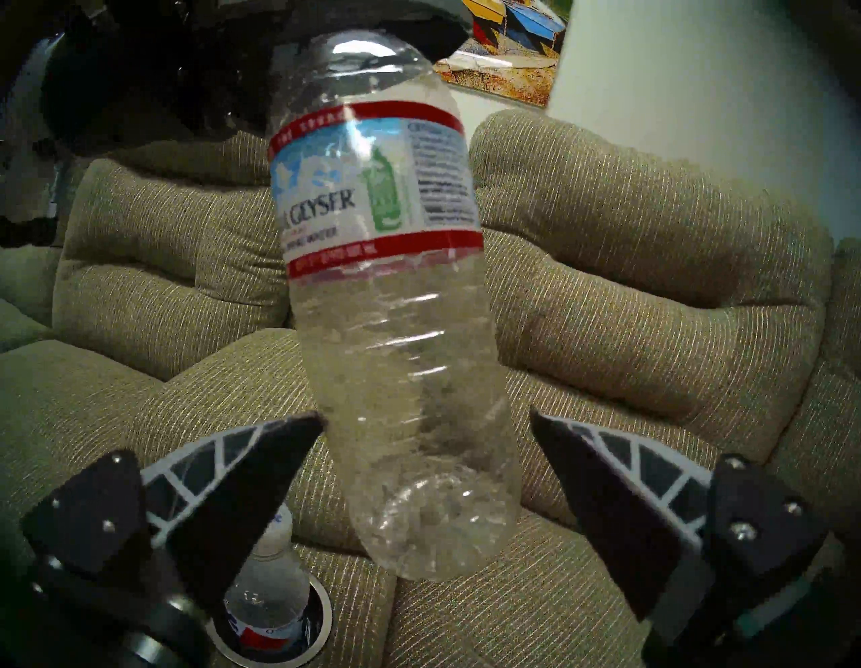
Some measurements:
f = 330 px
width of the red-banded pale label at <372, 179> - 0.056 meters
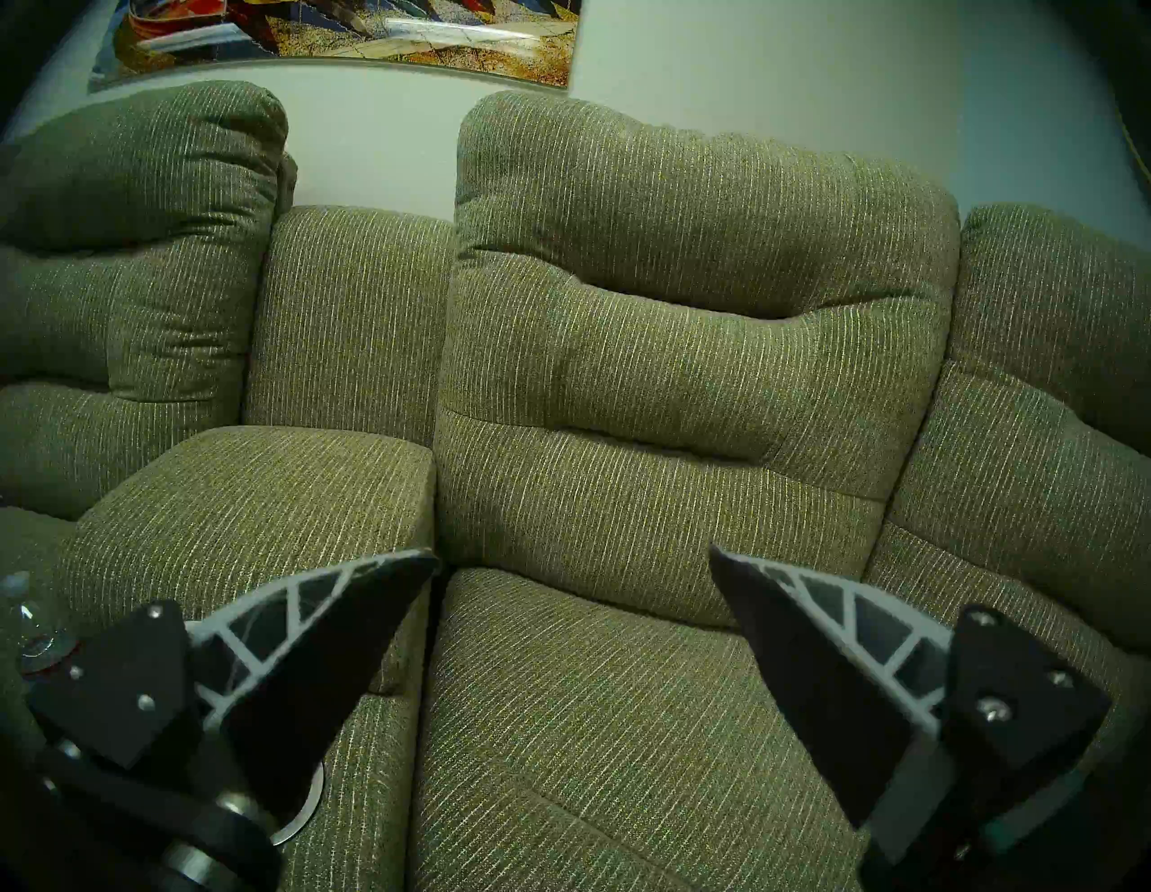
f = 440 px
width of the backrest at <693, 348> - 0.624 meters
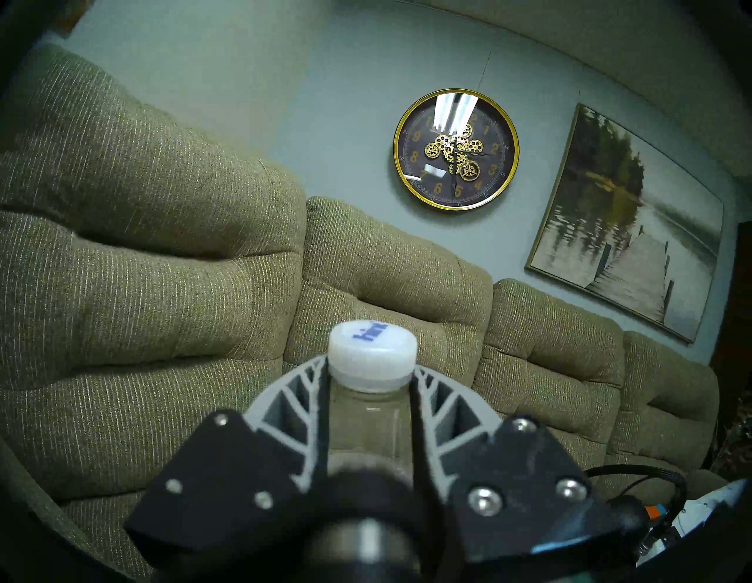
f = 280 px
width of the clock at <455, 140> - 0.594 meters
